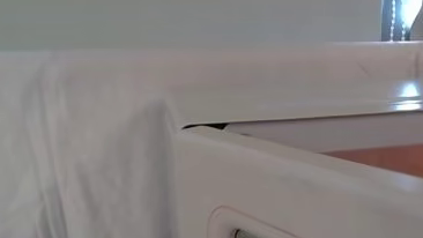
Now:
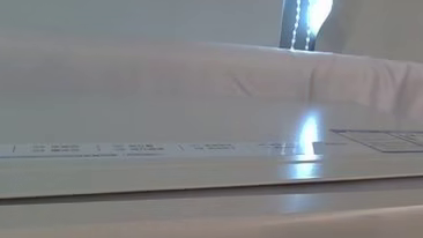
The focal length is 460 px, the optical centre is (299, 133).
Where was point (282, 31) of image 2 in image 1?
[382, 28]
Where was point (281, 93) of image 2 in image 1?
[394, 74]
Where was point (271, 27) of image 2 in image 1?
[371, 25]
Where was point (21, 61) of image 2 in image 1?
[227, 70]
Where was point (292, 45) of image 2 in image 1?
[391, 38]
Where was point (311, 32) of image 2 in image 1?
[406, 26]
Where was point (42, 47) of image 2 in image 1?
[238, 59]
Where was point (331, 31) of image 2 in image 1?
out of view
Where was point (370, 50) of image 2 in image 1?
out of view
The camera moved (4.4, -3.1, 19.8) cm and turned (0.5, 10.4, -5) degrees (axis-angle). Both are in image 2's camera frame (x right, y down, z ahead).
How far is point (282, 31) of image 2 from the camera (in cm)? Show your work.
Match in image 1: (382, 28)
Lens distortion: small
Corrected for the turn = (382, 28) rotated by (-0.5, -10.4, 5) degrees = (306, 38)
Parallax in x = 306 − 282 = 24 px
Pixels from centre = 306 − 299 = 7 px
Depth = (focal length × move right − pixels from centre × move ahead) ÷ parallax = (460 × 4.4 − 7 × 19.8) ÷ 24 = (2024 − 138.6) ÷ 24 = 1885.4 ÷ 24 = 78.6 cm
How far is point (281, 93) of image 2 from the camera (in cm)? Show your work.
Match in image 1: (394, 74)
Lens distortion: small
Corrected for the turn = (394, 74) rotated by (-0.5, -10.4, 5) degrees = (314, 84)
Parallax in x = 314 − 281 = 33 px
Pixels from centre = 314 − 299 = 15 px
Depth = (focal length × move right − pixels from centre × move ahead) ÷ parallax = (460 × 4.4 − 15 × 19.8) ÷ 33 = (2024 − 297) ÷ 33 = 1727 ÷ 33 = 52.3 cm
